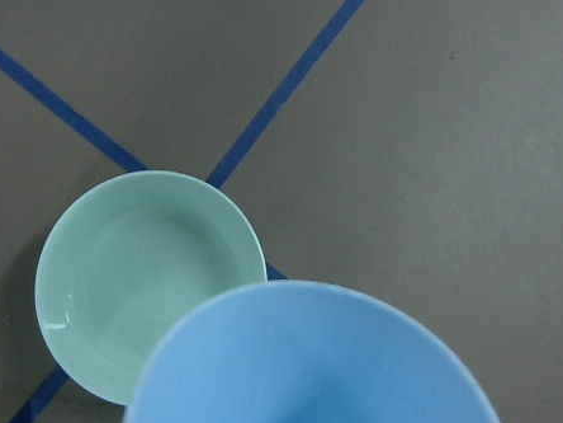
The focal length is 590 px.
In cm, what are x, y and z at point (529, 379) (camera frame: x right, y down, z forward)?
(14.7, 10.0, 36.4)

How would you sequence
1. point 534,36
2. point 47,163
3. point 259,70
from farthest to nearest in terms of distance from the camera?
point 534,36 → point 259,70 → point 47,163

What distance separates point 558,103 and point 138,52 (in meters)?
0.277

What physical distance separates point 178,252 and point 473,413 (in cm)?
22.6

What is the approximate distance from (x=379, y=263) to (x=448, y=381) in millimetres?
215

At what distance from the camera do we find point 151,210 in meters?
0.338

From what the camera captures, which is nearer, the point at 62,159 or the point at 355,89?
the point at 62,159

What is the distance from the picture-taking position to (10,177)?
0.344 metres

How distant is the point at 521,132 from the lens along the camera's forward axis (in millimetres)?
391

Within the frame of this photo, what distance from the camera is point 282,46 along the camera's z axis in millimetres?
380

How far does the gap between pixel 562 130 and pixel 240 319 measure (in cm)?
32.5

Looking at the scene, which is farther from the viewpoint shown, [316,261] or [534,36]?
[534,36]

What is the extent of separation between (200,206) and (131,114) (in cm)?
8.2

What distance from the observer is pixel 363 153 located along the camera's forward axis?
375mm

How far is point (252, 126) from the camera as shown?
1.210 ft

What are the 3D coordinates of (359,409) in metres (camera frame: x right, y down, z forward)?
(0.021, 0.053, 0.162)

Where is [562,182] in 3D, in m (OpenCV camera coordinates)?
(0.179, -0.019, 0.389)

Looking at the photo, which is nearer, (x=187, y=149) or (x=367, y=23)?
(x=187, y=149)

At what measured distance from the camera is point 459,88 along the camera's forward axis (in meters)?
0.391

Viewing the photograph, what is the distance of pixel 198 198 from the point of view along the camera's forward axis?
0.324m

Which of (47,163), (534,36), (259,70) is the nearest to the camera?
(47,163)

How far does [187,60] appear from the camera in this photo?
0.370 m

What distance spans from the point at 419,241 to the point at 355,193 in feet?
0.160
